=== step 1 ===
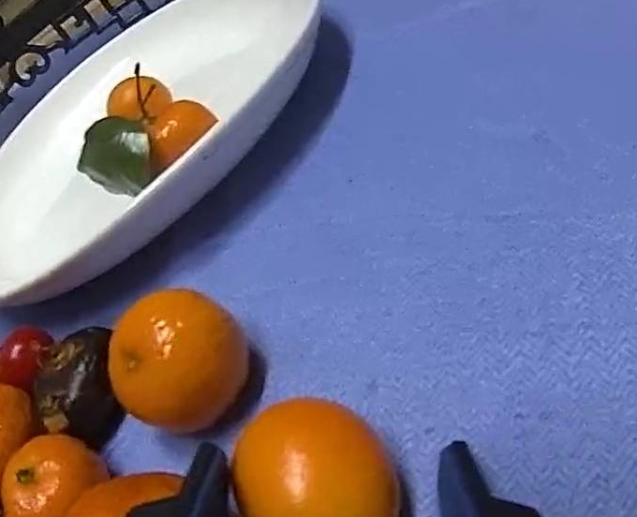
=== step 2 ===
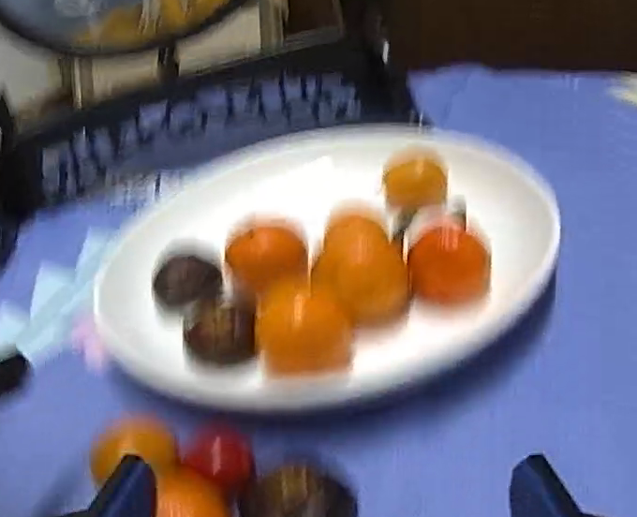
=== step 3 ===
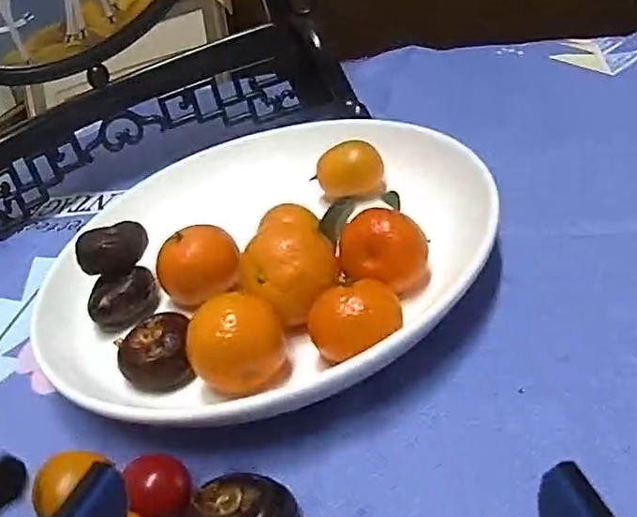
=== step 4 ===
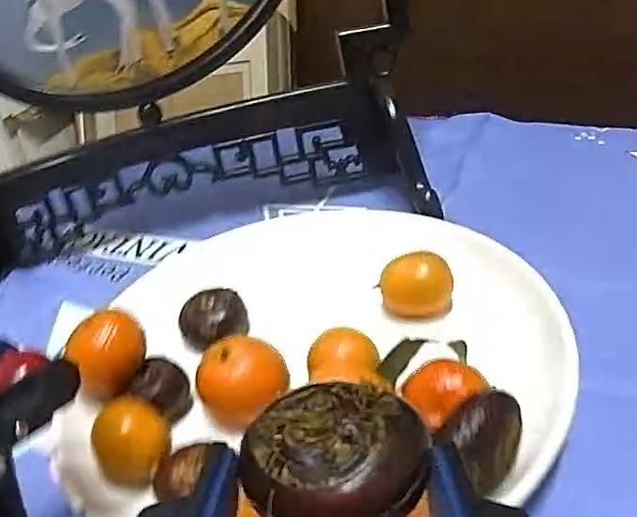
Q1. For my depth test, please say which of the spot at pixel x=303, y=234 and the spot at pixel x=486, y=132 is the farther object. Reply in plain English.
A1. That would be the spot at pixel x=486, y=132.

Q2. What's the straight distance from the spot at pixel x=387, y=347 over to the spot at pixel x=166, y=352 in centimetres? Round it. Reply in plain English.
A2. Around 13 cm, point to point.

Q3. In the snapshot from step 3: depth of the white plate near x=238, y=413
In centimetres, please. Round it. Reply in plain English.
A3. Close to 20 cm.

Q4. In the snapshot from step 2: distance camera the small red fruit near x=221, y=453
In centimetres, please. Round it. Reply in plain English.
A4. Estimated at 20 cm.

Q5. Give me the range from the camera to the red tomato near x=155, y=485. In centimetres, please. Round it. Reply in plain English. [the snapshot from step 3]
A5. 19 cm, roughly.

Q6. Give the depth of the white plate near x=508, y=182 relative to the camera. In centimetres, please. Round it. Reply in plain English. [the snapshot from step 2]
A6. Somewhere near 33 cm.

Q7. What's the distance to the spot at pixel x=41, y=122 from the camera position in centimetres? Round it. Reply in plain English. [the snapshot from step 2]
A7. Estimated at 46 cm.

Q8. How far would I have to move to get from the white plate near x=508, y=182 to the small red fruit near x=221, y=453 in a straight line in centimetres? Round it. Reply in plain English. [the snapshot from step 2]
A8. Close to 23 cm.

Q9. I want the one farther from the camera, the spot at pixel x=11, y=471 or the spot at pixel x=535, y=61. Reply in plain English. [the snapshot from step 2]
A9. The spot at pixel x=535, y=61 is farther.

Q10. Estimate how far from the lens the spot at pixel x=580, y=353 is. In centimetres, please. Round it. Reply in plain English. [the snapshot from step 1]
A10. I'd estimate 12 cm.

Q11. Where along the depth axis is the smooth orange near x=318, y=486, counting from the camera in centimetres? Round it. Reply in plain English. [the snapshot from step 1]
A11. The depth is 10 cm.

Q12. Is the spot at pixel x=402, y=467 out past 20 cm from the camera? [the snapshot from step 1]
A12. no

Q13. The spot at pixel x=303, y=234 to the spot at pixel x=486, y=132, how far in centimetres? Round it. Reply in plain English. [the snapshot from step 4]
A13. The distance is about 25 cm.

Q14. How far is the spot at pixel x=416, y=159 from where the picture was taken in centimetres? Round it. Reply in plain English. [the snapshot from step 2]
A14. Maybe 35 cm.

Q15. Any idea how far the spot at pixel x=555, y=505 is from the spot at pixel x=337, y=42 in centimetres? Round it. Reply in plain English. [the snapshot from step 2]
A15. It's about 44 cm.

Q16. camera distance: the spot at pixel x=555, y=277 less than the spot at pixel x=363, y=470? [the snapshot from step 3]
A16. no

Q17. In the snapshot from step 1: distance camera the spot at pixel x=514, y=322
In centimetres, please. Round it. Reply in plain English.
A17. Maybe 14 cm.

